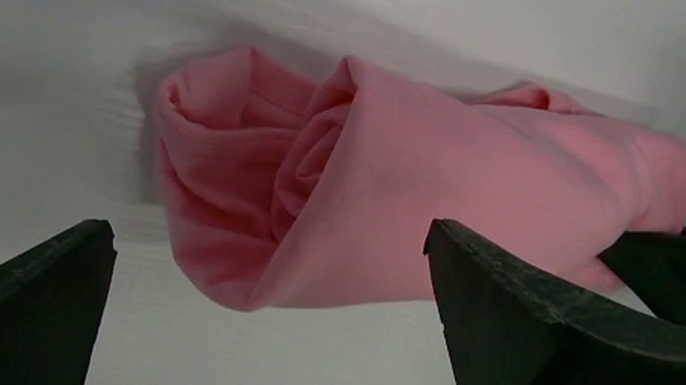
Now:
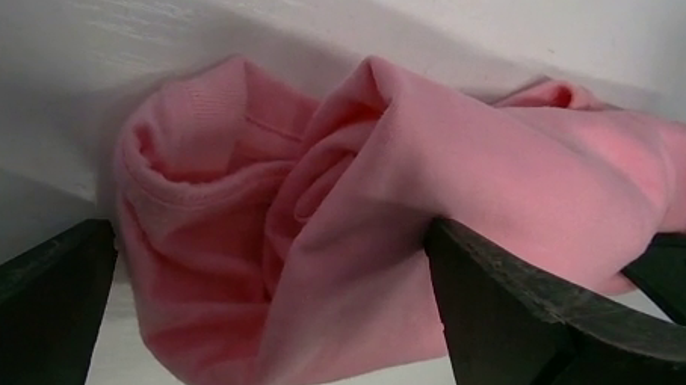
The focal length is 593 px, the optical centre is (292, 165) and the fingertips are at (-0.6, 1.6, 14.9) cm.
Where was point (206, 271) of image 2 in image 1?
[221, 206]
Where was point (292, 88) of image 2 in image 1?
[293, 74]
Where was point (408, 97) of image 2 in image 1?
[380, 90]
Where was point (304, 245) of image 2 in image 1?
[304, 200]
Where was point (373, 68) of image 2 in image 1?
[349, 65]
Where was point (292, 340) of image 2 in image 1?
[289, 272]
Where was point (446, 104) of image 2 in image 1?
[418, 99]
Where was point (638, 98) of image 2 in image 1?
[627, 109]
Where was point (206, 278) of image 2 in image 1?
[221, 212]
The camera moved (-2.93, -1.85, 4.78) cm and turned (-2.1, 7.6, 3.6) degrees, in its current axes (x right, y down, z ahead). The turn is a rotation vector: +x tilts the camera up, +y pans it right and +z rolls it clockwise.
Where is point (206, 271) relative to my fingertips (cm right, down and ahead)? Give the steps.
Same point in image 1: (221, 206)
Lens distortion: small
Corrected for the turn = (221, 206) rotated by (2.1, -7.6, -3.6) degrees = (142, 192)
Parallax in y = 192 - 271 = -79 px
Pixels from centre = 192 - 165 = 27 px
Depth = (focal length * move down - pixels from centre * move ahead) / parallax = (593 * (-1.85) - 27 * 4.78) / (-79) = (-1097.05 - 129.06) / (-79) = -1226.11 / (-79) = 15.5 cm
Right of the camera = (x - centre x) * depth / focal length = (206 - 292) * 15.5 / 593 = -2.2 cm
Down from the camera = (y - centre y) * depth / focal length = (271 - 165) * 15.5 / 593 = 2.8 cm
From the fingertips = (right, down, depth) - fingertips = (-2.2, 2.8, 15.5) - (-0.6, 1.6, 14.9) = (-1.6, 1.2, 0.6) cm
Is that point where the fingertips would close? maybe
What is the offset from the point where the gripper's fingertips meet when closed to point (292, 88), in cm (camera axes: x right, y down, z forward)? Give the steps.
Same point in image 1: (293, 74)
Lens distortion: small
Corrected for the turn = (293, 74) rotated by (2.1, -7.6, -3.6) degrees = (207, 53)
Parallax in x = 207 - 292 = -85 px
Pixels from centre = 207 - 292 = -85 px
Depth = (focal length * move right - pixels from centre * move ahead) / parallax = (593 * (-2.93) - (-85) * 4.78) / (-85) = (-1737.49 - (-406.3)) / (-85) = -1331.19 / (-85) = 15.7 cm
Right of the camera = (x - centre x) * depth / focal length = (292 - 292) * 15.7 / 593 = 0.0 cm
Down from the camera = (y - centre y) * depth / focal length = (88 - 165) * 15.7 / 593 = -2.0 cm
From the fingertips = (right, down, depth) - fingertips = (0.0, -2.0, 15.7) - (-0.6, 1.6, 14.9) = (0.6, -3.6, 0.8) cm
Is that point where the fingertips would close? no
